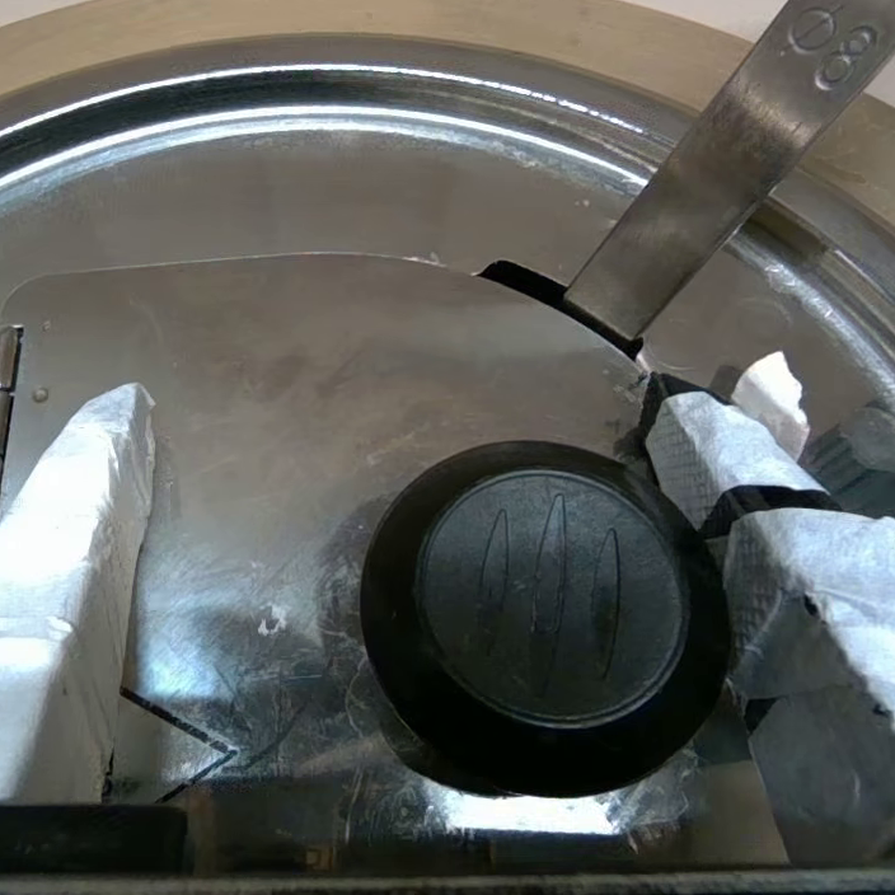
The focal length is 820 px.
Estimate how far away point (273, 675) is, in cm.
10.5
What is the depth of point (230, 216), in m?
0.145
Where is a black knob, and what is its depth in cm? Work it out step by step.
Position in the image: (551, 615)
Opposite edges: (361, 619), (729, 619)
Size in pixels = 729 − 361 = 368 px
Real size ≈ 4.1 cm
Depth = focal length × real size ÷ size in pixels = 820 × 4.1 ÷ 368 = 9.1 cm
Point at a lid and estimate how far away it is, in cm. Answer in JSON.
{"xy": [282, 336], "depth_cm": 12.9}
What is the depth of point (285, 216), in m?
0.146
